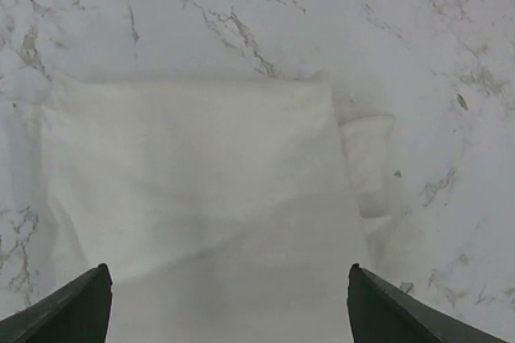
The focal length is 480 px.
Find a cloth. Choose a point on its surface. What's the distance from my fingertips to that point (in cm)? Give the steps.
Where the fingertips would meet: pixel (227, 281), depth ≈ 14.9 cm
Cloth: pixel (207, 188), depth ≈ 30.5 cm
Ahead = object depth - fingertip depth = 30.5 - 14.9 = 15.6 cm
Right of the fingertips ≈ -1.5 cm
Down from the fingertips ≈ -3.7 cm
Straight-line distance = sqrt(ahead^2 + right^2 + down^2) = sqrt(15.6^2 + (-1.5)^2 + (-3.7)^2) = 16.1 cm
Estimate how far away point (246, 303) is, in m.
0.286
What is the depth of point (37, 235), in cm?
30.9
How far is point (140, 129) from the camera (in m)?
0.289
